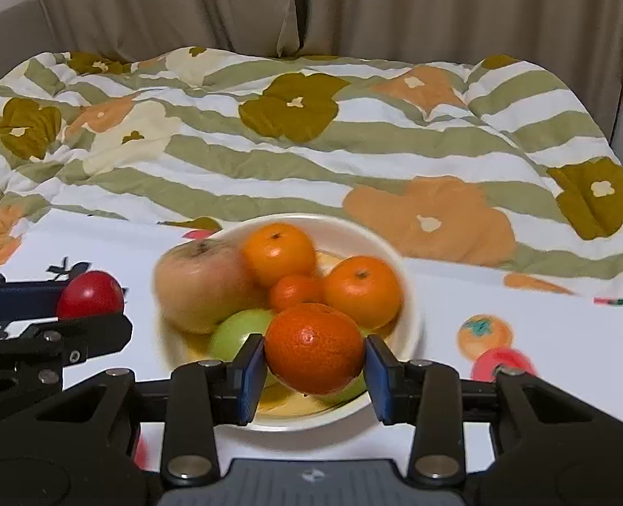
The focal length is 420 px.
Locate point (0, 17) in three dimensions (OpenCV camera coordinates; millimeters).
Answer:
(-1106, -828, 1011)

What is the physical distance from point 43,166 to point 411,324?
973 millimetres

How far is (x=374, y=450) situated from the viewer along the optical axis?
251 mm

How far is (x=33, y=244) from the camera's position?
0.42 meters

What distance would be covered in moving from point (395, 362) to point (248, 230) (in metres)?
0.27

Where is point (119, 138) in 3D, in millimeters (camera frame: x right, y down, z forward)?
(-467, -276, 925)

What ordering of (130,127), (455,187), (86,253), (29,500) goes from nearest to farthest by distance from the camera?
(29,500) < (86,253) < (455,187) < (130,127)

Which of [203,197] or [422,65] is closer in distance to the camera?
[203,197]

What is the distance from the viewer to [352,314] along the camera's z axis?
0.29 m

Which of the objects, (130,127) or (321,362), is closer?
(321,362)

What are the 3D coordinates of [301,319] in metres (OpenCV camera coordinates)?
(-0.003, 0.021, 0.131)

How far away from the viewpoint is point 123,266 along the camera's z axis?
15.12 inches

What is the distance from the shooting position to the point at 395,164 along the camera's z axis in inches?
29.39

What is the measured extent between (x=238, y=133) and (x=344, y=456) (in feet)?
2.55

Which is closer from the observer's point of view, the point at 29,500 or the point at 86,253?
the point at 29,500

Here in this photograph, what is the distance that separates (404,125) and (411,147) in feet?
0.21

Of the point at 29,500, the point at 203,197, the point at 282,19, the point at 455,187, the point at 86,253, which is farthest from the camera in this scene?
the point at 282,19

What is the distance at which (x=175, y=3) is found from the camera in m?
1.16

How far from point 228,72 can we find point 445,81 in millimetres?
595

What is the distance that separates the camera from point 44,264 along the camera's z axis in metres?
0.39

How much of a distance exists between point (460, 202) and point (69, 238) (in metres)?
0.58

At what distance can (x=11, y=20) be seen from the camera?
41.74 inches

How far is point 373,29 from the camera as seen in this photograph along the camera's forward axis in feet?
3.71
